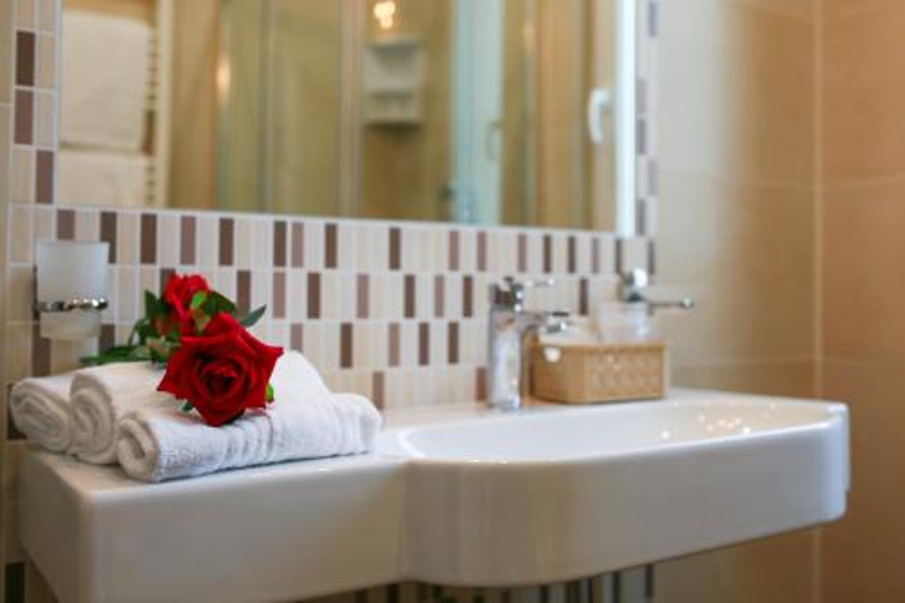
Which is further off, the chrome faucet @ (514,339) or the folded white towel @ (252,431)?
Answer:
chrome faucet
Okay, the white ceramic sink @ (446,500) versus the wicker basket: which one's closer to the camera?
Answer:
white ceramic sink
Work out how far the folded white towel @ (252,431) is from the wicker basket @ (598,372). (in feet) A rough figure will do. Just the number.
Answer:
2
